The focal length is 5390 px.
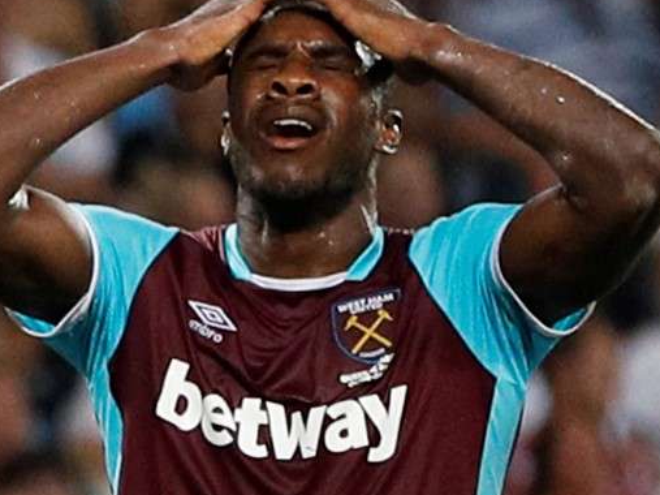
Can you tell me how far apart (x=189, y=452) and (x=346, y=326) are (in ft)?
1.45

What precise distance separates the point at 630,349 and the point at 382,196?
47.7 inches

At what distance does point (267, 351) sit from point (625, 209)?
76 cm

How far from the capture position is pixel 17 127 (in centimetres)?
1001

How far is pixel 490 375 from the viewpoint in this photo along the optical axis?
10.1 m

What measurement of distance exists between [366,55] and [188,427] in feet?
2.69

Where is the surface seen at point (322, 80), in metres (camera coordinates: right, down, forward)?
(-0.01, -0.31, 10.05)

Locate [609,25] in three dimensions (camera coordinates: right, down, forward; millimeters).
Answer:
(1036, -822, 19973)

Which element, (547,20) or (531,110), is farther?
(547,20)

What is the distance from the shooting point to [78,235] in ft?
33.2

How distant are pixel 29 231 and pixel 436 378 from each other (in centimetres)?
81

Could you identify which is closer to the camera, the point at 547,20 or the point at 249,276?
the point at 249,276

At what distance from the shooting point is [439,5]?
1917 cm

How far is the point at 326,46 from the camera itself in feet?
33.2

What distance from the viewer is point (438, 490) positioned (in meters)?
9.89

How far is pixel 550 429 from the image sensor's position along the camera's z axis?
17.7 m

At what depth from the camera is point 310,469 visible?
985 centimetres

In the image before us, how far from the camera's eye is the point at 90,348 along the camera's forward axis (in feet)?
33.6

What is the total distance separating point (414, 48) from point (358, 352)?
1.89ft

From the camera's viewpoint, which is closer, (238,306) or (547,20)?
(238,306)

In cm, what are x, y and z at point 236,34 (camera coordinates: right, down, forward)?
(-18, -40, 1014)
